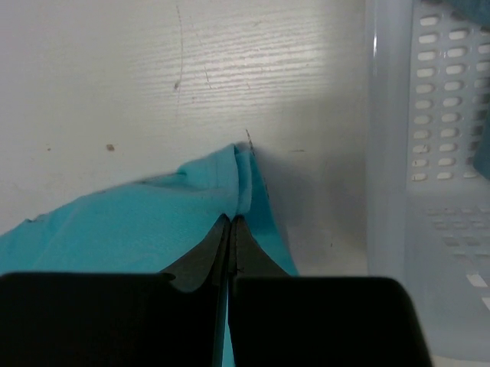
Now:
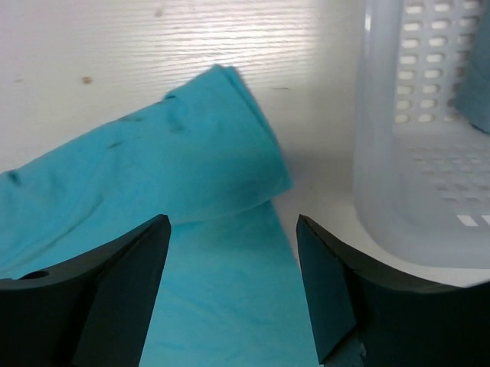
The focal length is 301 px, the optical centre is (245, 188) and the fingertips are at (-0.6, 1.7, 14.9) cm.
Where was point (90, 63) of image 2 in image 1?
[114, 132]
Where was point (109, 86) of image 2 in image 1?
[131, 152]
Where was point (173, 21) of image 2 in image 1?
[190, 92]
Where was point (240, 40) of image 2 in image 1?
[255, 107]
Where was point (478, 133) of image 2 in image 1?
out of view
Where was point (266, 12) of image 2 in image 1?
[280, 81]
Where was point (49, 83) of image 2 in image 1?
[76, 151]
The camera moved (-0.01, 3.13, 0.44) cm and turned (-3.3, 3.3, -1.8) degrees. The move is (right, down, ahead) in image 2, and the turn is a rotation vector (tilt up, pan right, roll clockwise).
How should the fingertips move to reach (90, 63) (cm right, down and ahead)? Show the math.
Match in image 1: (114, 132)
Lens distortion: small
With the camera's turn undone = (114, 132) rotated by (3.3, -3.3, 1.8) degrees = (93, 107)
Parallax in y = 107 - 63 = 44 px
Pixels from centre = 107 - 188 = -81 px
Depth = (focal length × move down - pixels from centre × move ahead) / parallax = (301 × 3.13 - (-81) × 0.44) / 44 = (942.13 - (-35.64)) / 44 = 977.77 / 44 = 22.2 cm
Right of the camera ≈ -11.6 cm
Down from the camera ≈ -9.4 cm
From the fingertips = (right, down, depth) - fingertips = (-11.6, -9.4, 22.2) - (-0.6, 1.7, 14.9) = (-11.0, -11.1, 7.3) cm
Between the fingers? no
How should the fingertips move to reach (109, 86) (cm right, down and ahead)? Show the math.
Match in image 1: (131, 152)
Lens distortion: small
With the camera's turn undone = (131, 152) rotated by (3.3, -3.3, 1.8) degrees = (111, 129)
Parallax in y = 129 - 86 = 43 px
Pixels from centre = 129 - 188 = -59 px
Depth = (focal length × move down - pixels from centre × move ahead) / parallax = (301 × 3.13 - (-59) × 0.44) / 43 = (942.13 - (-25.96)) / 43 = 968.09 / 43 = 22.5 cm
Right of the camera = (x - centre x) × depth / focal length = (109 - 245) × 22.5 / 301 = -10.2 cm
Down from the camera = (y - centre y) × depth / focal length = (86 - 188) × 22.5 / 301 = -7.6 cm
From the fingertips = (right, down, depth) - fingertips = (-10.2, -7.6, 22.5) - (-0.6, 1.7, 14.9) = (-9.6, -9.3, 7.6) cm
Between the fingers? no
